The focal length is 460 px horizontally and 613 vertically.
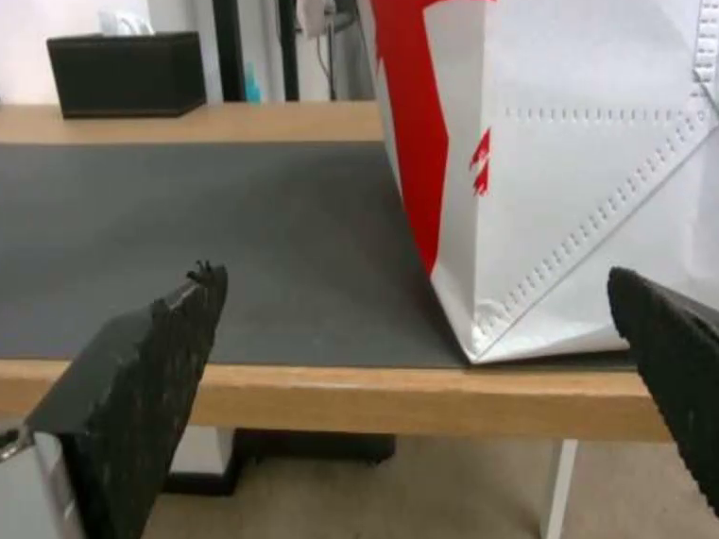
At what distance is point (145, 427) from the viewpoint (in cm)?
9.0

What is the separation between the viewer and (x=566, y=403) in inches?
10.24

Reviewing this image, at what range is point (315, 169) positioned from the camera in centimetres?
53.0

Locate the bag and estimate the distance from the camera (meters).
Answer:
(635, 128), 0.219 meters

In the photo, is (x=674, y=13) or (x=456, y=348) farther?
(x=456, y=348)

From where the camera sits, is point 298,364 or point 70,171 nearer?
point 298,364

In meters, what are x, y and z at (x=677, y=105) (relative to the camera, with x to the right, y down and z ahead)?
(0.155, -0.060, 0.214)

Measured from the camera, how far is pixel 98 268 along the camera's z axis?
35.6cm

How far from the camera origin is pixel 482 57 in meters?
0.22

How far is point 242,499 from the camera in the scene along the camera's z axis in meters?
1.19

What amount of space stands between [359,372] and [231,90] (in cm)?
87.0

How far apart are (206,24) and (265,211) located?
2.668ft

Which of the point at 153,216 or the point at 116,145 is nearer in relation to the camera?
the point at 153,216

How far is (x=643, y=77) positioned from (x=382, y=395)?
182 millimetres

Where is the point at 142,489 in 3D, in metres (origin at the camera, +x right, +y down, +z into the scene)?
(-0.041, 0.031, 0.088)

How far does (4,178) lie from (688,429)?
655 millimetres

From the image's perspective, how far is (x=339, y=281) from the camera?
333mm

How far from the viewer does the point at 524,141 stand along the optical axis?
0.742 feet
